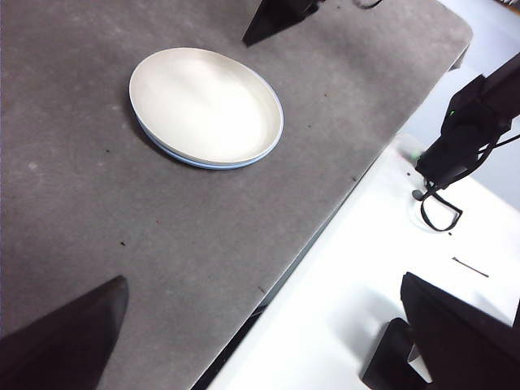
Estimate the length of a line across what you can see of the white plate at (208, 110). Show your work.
Physical span ≈ 20.5 cm
Edges: (129, 86), (282, 128)
Span in pixels = √((282 − 129)² + (128 − 86)²) = 159 px
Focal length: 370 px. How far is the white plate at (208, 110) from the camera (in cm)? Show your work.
Distance = focal length × physical span ÷ span in pixels = 370 × 20.5 ÷ 159 = 47.7 cm
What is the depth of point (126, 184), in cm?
43.2
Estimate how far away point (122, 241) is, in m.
0.398
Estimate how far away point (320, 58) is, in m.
0.661
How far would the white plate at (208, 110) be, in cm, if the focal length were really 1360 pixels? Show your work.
Distance = focal length × physical span ÷ span in pixels = 1360 × 20.5 ÷ 159 = 175.3 cm
